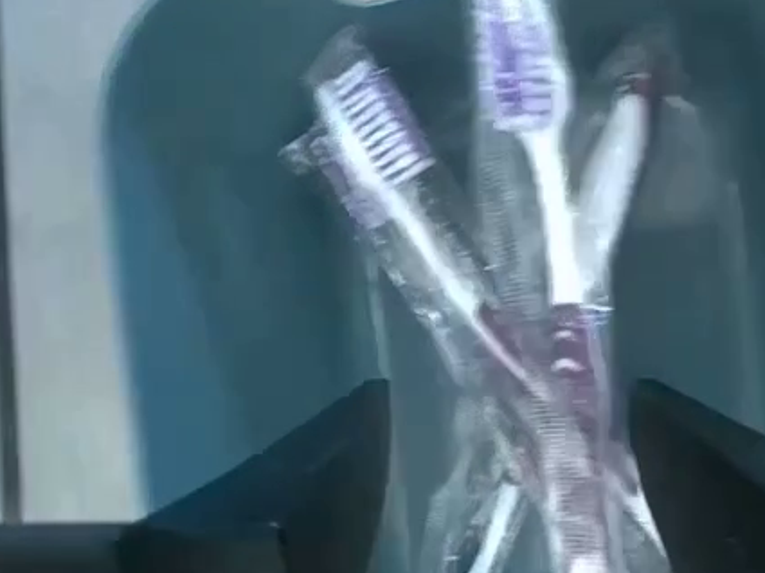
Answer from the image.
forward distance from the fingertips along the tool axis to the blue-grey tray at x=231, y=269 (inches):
1.4
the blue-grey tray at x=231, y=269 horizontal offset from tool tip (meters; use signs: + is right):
-0.067
